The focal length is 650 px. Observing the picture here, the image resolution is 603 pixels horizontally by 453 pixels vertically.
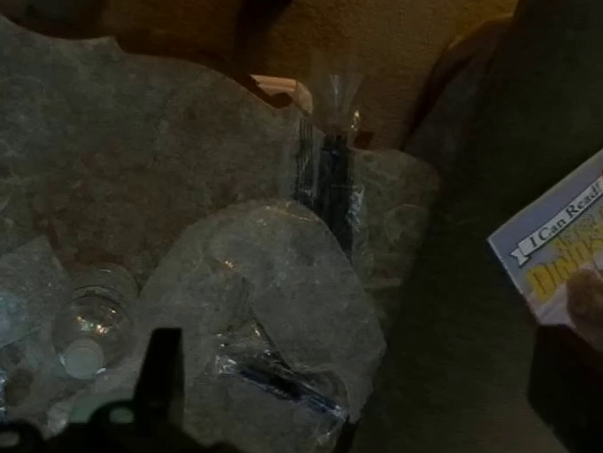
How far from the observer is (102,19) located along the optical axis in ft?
3.689

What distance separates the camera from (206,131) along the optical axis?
637 millimetres

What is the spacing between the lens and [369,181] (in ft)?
2.227

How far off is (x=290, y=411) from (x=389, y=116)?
70.8 cm

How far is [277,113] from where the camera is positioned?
0.649 meters

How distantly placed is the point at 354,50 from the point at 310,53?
3.24 inches

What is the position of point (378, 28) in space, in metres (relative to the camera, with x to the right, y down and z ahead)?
(0.137, -0.358, 1.225)

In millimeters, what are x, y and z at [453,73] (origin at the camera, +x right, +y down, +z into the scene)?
(267, -271, 1203)

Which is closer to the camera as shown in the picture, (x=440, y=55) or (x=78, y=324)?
(x=78, y=324)

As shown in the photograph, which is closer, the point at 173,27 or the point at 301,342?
the point at 301,342

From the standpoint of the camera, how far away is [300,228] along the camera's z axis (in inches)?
25.48

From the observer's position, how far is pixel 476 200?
2.057ft

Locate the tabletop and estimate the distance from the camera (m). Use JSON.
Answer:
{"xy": [95, 126], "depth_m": 0.614}

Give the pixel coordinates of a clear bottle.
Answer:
(95, 321)

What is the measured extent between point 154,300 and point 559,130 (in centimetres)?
40.1

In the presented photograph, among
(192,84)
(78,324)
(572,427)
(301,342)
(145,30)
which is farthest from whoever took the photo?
(145,30)

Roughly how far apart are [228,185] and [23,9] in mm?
688

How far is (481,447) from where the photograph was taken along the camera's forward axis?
595 millimetres

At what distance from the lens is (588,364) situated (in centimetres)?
14.1
